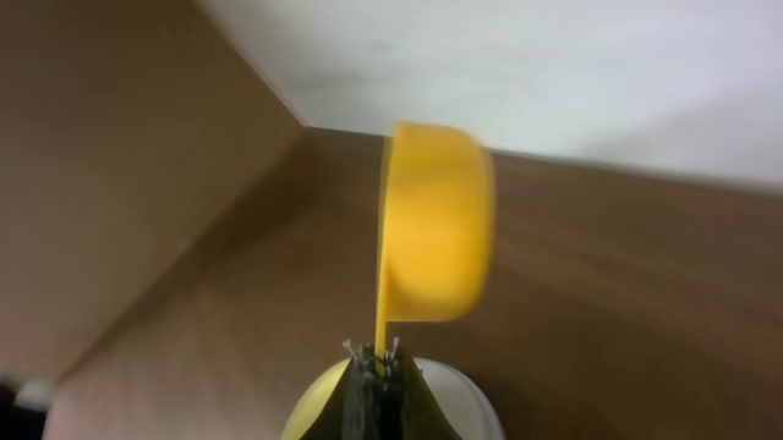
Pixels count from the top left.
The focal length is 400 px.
I'm trying to aim at the yellow-orange scoop at pixel <438, 190> — tell me the sideways and up/down shift. -> right 1.3cm, up 3.5cm
Given the gripper's current pointing direction, how far ahead of the fingertips is the yellow-orange scoop at pixel <438, 190>? -> about 2.5cm
